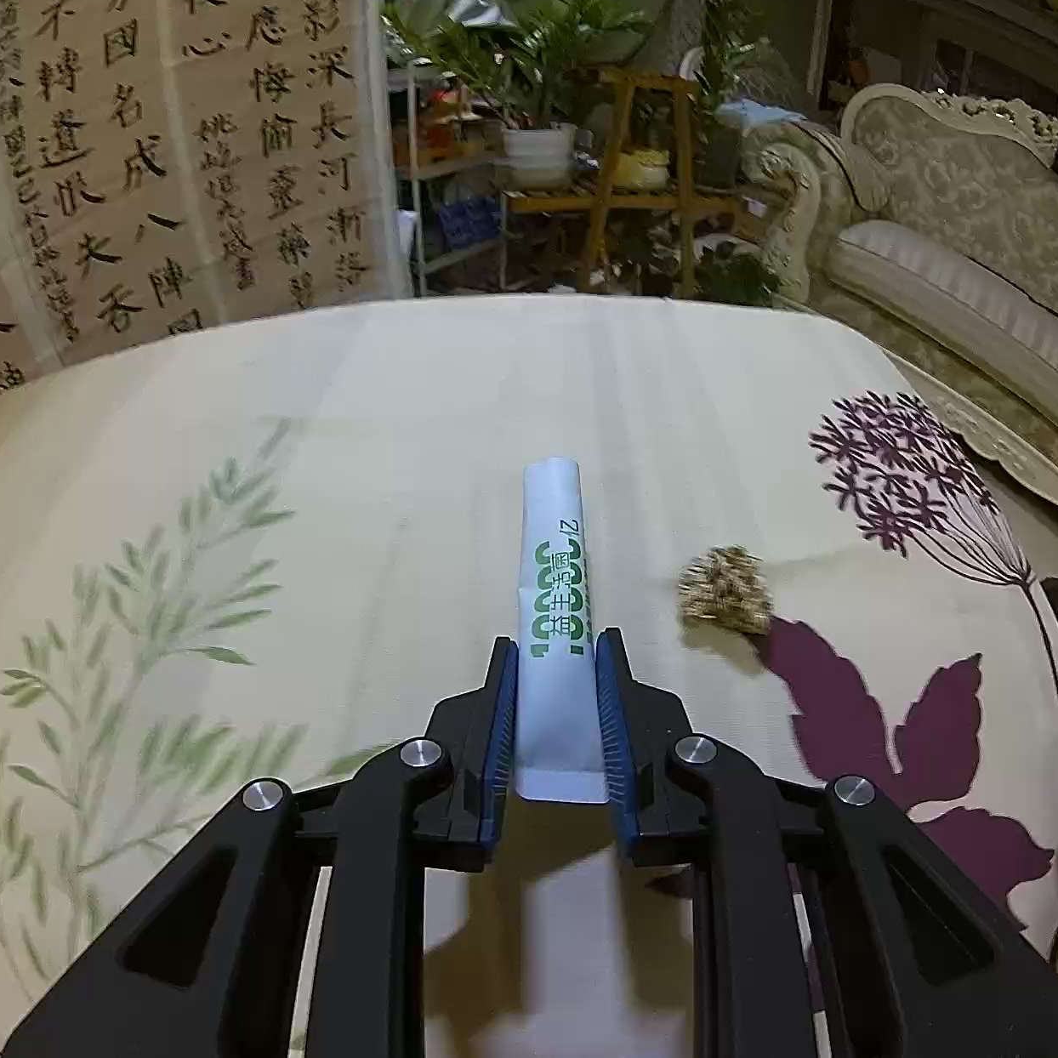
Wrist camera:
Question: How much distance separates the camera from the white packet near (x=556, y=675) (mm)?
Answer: About 112 mm from the camera.

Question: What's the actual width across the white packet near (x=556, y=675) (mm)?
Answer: Probably around 17 mm.

